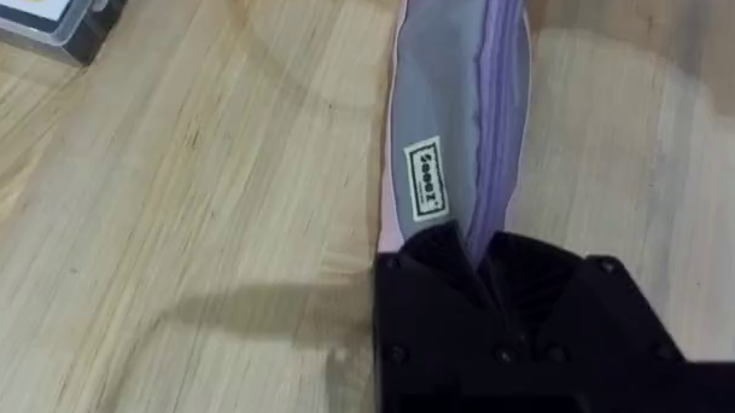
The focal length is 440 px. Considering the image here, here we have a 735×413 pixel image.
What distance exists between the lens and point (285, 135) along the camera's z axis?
0.28 meters

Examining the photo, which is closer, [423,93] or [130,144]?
[423,93]

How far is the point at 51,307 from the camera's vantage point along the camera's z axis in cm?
24.5

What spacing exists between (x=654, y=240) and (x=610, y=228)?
0.03 meters

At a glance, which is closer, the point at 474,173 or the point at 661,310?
the point at 474,173

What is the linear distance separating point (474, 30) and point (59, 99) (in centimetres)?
25.7

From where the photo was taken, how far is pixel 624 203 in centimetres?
28.0

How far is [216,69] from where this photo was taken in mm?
291

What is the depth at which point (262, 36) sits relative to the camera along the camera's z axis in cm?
29.9

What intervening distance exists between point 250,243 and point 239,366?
0.07 metres

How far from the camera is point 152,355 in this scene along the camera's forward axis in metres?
0.24

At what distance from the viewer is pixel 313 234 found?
0.867ft

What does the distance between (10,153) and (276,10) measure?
0.19m

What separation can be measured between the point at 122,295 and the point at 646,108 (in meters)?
0.35

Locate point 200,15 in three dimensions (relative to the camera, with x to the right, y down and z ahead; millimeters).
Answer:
(-114, -131, 301)

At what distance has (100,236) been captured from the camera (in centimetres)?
25.8

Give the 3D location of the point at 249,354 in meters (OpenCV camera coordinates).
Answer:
(-0.066, 0.082, 0.244)

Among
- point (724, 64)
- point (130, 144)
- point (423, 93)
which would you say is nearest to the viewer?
point (423, 93)

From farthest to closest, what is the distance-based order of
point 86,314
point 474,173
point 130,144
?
point 130,144, point 86,314, point 474,173

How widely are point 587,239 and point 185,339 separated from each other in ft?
0.80

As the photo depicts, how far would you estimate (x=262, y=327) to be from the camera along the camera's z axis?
0.815 ft

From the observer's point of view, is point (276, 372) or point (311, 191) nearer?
point (276, 372)

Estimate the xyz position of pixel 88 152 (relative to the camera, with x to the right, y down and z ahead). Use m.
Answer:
(-0.172, -0.033, 0.271)
